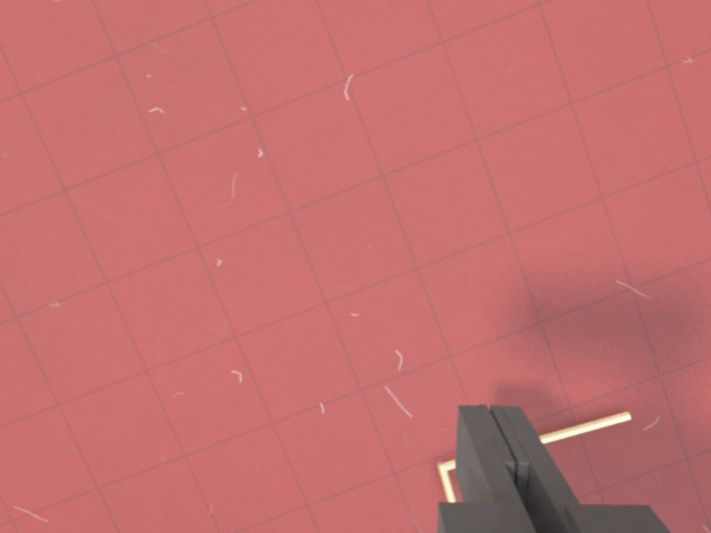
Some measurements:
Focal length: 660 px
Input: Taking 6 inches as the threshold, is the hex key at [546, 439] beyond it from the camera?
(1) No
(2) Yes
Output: (2)
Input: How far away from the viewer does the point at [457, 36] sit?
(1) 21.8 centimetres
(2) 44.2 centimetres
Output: (1)
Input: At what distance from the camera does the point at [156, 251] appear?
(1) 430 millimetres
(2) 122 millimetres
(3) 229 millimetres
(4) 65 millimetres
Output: (3)
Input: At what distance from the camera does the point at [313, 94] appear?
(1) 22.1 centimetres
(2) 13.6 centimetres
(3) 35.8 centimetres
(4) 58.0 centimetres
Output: (1)
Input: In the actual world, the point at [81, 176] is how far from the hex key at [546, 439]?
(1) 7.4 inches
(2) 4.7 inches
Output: (1)
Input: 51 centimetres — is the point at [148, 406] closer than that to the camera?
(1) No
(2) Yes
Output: (2)
